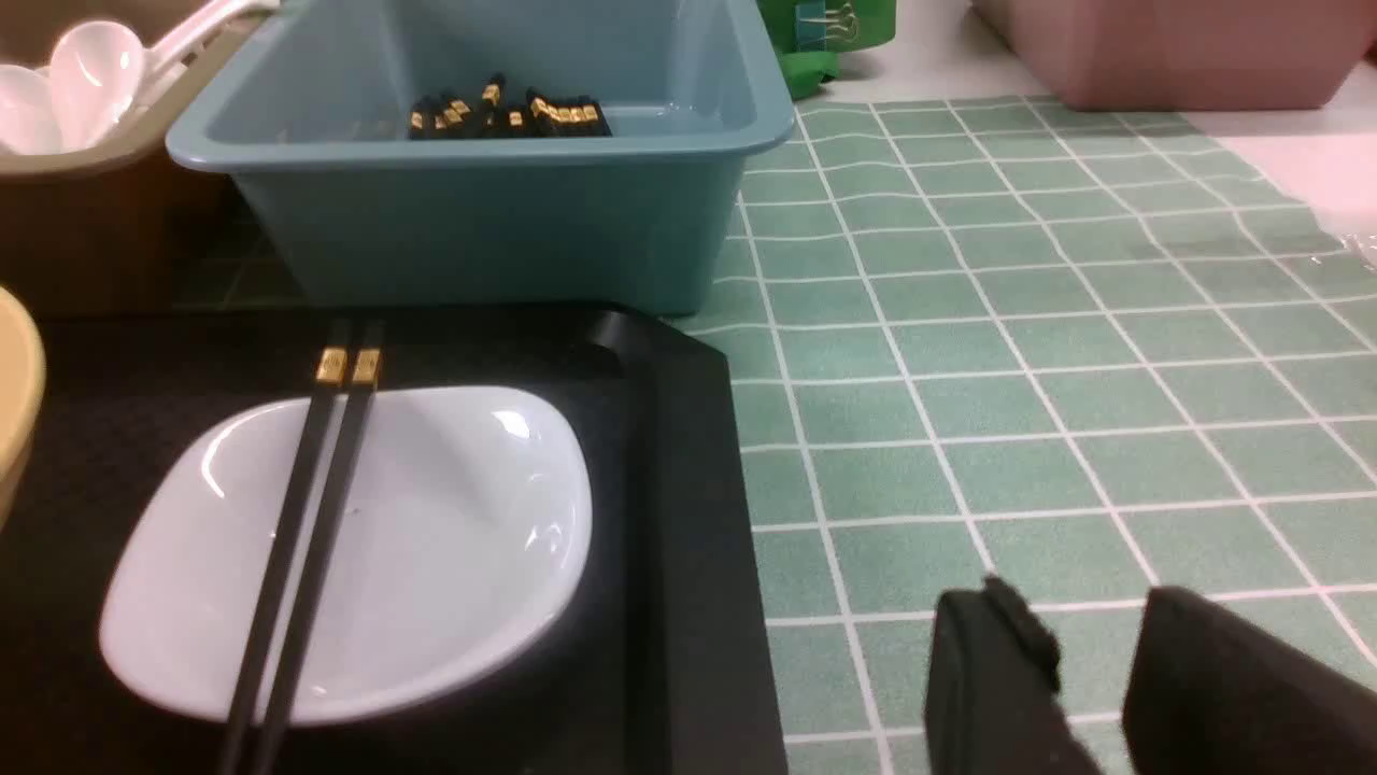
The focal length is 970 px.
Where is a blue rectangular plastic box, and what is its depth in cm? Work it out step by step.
Position in the image: (409, 222)
Endpoints: (173, 157), (746, 157)
Span in the image = 746 - 173 = 573 px
Actual span ≈ 20.0 cm
Depth = focal length * actual span / span in the image = 970 * 20.0 / 573 = 33.9 cm
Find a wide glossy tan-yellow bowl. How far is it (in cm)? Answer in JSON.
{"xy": [22, 348], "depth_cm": 25.0}
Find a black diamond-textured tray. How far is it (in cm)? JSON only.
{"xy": [638, 695], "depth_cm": 26.6}
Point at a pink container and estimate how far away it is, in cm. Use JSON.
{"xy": [1125, 55], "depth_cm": 57.5}
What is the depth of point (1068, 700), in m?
0.273
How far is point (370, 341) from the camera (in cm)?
38.2
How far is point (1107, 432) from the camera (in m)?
0.363
